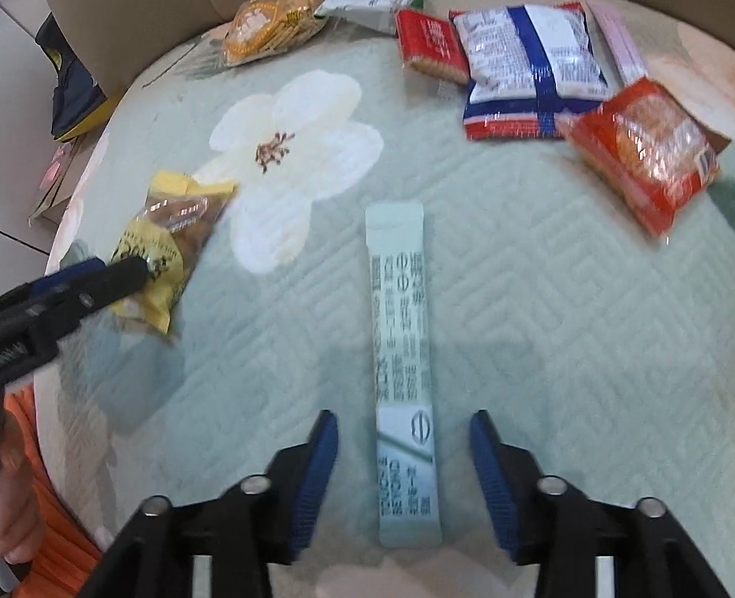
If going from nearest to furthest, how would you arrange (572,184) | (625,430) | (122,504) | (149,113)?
(625,430), (572,184), (122,504), (149,113)

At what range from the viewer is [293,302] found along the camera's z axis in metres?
0.162

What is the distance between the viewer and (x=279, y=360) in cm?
15.6

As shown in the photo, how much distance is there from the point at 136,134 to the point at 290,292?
26.2cm

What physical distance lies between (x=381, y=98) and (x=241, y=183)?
94 millimetres

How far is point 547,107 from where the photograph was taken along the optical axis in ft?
0.448

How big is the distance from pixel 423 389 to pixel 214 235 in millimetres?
143

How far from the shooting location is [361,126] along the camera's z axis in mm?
177

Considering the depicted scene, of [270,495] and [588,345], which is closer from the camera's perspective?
[270,495]

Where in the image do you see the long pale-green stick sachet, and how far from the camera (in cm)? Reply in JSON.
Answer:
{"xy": [402, 367], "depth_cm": 13.7}

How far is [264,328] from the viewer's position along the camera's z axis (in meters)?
0.163

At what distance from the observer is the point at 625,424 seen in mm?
108

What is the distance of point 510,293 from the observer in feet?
0.445

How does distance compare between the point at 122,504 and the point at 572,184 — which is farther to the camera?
the point at 122,504

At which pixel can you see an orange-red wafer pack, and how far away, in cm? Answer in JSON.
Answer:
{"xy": [647, 150], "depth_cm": 10.7}

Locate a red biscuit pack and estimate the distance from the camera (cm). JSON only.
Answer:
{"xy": [433, 48], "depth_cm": 15.2}

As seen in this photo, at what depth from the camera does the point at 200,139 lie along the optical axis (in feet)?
0.714

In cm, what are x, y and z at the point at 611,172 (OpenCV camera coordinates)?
(10.4, -5.9, 12.0)

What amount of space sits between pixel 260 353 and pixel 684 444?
0.203m

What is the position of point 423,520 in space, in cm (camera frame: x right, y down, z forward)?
(2.1, 9.0, 12.1)
